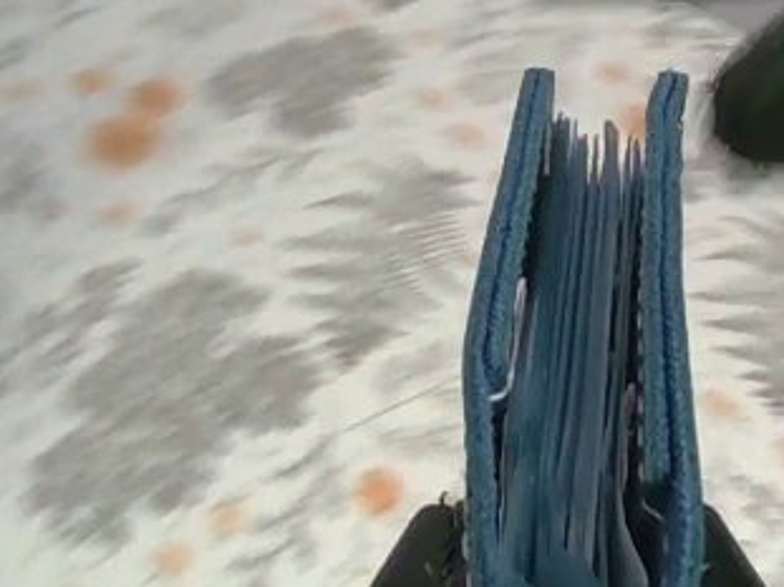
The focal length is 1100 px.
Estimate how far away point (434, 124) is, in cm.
67.4
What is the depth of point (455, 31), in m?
0.742
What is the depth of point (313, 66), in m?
0.685
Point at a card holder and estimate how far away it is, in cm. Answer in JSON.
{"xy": [578, 381], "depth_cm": 8.3}
